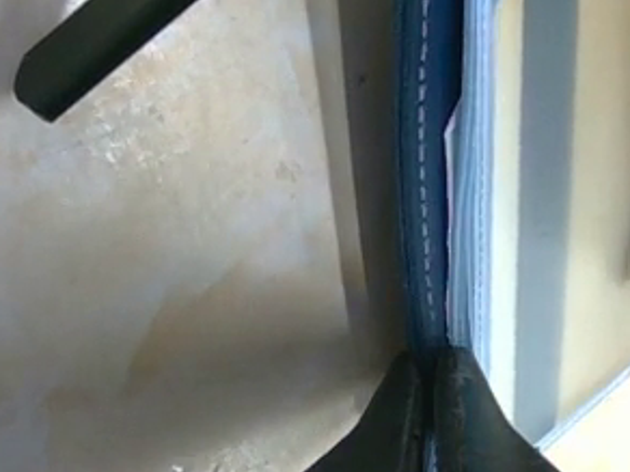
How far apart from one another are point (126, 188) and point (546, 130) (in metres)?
0.065

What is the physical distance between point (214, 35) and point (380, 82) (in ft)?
0.094

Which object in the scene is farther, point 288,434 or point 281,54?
point 288,434

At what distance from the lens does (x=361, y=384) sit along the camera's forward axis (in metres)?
0.150

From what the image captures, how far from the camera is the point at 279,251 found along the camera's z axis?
0.130 meters

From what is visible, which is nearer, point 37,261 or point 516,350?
point 37,261

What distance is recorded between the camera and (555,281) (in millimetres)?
155

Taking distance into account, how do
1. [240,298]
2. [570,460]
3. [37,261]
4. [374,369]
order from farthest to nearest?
[570,460], [374,369], [240,298], [37,261]

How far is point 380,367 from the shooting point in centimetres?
15.2

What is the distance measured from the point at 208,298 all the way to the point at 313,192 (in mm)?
21

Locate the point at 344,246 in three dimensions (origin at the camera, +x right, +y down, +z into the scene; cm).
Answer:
(0.5, 0.2, 13.8)

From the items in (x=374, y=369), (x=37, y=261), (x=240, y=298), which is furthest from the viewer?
(x=374, y=369)

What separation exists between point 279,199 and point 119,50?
0.039 metres

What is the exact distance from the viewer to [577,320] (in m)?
0.163

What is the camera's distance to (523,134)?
136mm

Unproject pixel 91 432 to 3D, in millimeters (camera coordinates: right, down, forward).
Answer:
(-27, 25, 121)

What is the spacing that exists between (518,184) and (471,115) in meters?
0.018

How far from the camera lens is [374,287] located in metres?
0.145

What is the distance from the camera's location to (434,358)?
0.453ft

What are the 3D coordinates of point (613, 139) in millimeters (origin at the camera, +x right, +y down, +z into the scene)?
(51, -16, 153)

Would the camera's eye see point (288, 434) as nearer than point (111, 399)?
No

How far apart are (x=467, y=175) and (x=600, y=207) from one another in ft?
0.127

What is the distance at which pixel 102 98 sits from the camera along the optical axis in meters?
0.107
